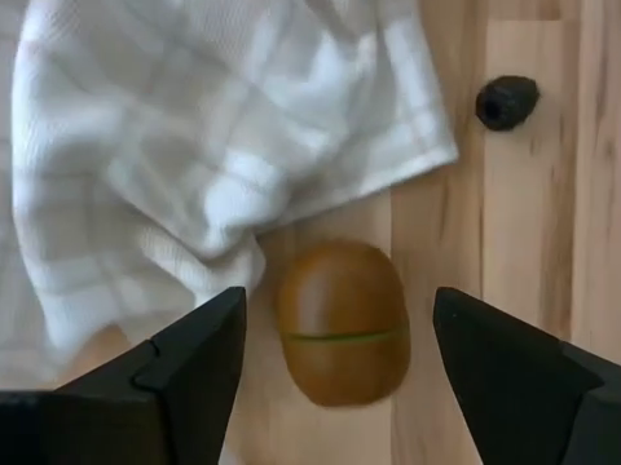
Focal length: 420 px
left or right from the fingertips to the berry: right
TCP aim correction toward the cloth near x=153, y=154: left: 0.067 meters, up: 0.032 meters
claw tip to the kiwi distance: 0.041 meters
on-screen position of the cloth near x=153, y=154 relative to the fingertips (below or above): above
